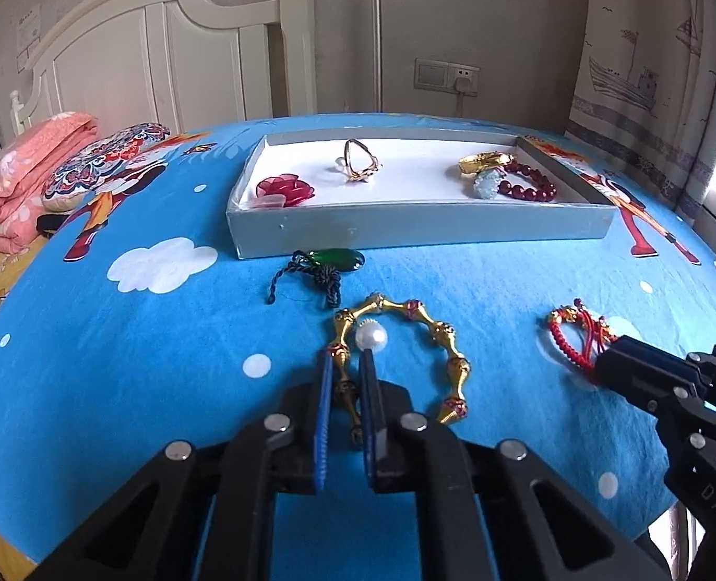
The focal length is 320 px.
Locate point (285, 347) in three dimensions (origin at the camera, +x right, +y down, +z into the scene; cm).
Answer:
(-3.3, 2.6, 14.2)

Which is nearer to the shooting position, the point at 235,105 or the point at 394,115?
the point at 394,115

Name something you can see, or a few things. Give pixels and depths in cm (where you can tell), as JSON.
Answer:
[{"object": "blue cartoon-print bedspread", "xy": [86, 315], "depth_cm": 14.9}, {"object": "dark red bead bracelet", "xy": [530, 185]}, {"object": "pale blue charm", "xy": [486, 184], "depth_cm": 24.2}, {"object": "red cord bracelet", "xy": [574, 334]}, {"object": "grey tray", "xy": [420, 232], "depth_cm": 19.1}, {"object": "gold bamboo-link bracelet", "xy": [444, 336]}]

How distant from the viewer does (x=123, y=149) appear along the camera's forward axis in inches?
19.76

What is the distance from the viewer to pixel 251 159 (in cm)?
23.6

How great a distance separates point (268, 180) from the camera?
0.704 ft

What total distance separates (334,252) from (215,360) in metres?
0.090

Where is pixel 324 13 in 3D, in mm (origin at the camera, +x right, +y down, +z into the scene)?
(-79, -722, 605)

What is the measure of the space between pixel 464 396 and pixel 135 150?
72.6 cm

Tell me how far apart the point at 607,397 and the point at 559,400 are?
0.031 meters

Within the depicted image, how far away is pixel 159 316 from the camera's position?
0.502 ft

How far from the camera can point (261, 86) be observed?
28.17 inches

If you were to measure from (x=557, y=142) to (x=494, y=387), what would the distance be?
0.556 metres

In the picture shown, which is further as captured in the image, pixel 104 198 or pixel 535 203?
pixel 104 198

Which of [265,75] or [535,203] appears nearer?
[535,203]

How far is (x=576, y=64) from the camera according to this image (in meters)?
0.580

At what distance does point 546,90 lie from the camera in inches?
26.10

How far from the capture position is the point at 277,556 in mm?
76
